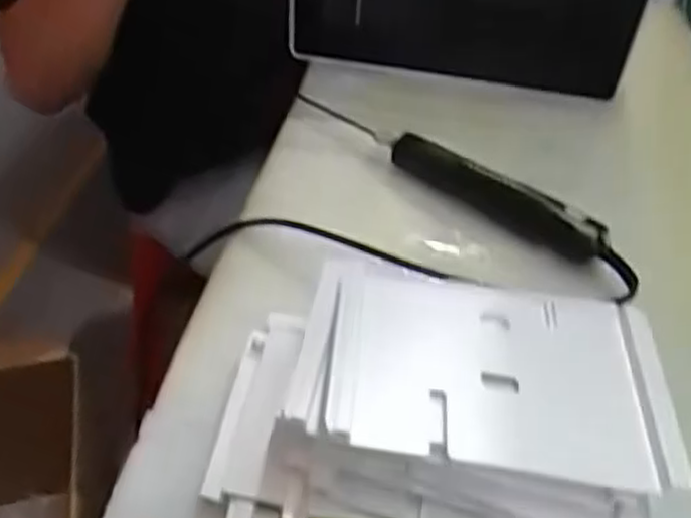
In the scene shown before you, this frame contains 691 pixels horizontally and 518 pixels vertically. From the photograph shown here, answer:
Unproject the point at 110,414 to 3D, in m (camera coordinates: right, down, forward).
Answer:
(-0.463, 0.306, 1.513)

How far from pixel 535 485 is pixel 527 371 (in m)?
0.066

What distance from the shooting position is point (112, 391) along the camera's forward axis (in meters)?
1.516

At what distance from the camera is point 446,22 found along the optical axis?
69.8cm

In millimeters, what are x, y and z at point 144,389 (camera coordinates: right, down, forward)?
(-394, 255, 1504)

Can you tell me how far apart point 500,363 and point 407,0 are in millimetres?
381

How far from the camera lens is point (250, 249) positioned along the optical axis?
23.87 inches

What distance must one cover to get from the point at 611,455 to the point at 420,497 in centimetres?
10.3

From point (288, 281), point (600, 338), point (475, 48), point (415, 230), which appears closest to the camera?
point (600, 338)

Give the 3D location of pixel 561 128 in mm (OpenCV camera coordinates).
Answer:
(220, -134, 777)

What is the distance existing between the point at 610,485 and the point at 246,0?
609 millimetres

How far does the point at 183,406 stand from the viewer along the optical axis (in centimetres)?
49.3

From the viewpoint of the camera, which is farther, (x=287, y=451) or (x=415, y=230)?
(x=415, y=230)

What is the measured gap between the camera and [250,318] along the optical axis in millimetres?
544

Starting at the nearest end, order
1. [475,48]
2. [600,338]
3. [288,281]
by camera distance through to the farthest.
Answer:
[600,338]
[288,281]
[475,48]

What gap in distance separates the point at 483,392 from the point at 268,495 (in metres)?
0.133

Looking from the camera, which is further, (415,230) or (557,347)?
(415,230)

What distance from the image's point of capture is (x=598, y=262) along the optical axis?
1.963ft

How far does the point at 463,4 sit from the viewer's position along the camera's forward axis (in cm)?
66.2

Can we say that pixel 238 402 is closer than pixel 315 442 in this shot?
No

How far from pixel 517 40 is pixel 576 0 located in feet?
0.208

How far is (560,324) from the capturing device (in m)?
0.467

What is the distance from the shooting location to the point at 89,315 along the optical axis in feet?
5.088
